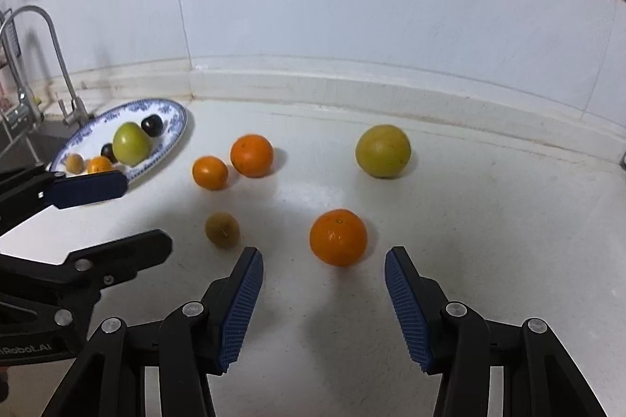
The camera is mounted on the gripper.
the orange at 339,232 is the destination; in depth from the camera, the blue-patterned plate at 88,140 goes closer
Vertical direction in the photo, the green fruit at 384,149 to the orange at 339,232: down.
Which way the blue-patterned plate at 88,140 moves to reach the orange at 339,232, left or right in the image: right.
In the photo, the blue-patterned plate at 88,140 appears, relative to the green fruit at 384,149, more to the left.
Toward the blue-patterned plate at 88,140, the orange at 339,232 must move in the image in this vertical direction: up.
